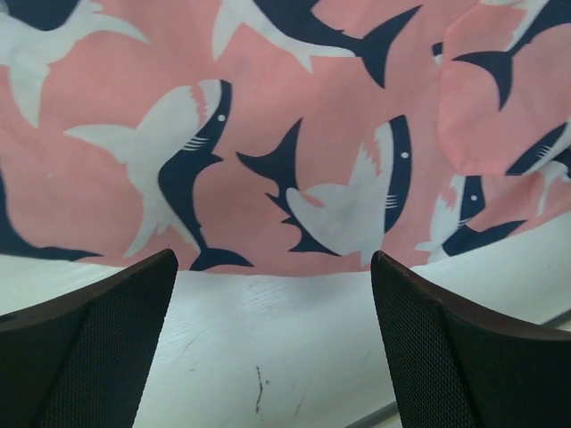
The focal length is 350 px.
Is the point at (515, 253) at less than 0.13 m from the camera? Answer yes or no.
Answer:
no
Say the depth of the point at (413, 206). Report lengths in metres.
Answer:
0.240 m
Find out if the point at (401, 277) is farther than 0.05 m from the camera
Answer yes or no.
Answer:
yes
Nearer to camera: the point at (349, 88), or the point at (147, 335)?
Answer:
the point at (147, 335)
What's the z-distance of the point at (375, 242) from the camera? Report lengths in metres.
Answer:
0.248 m
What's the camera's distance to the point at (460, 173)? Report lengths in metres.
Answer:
0.238 m
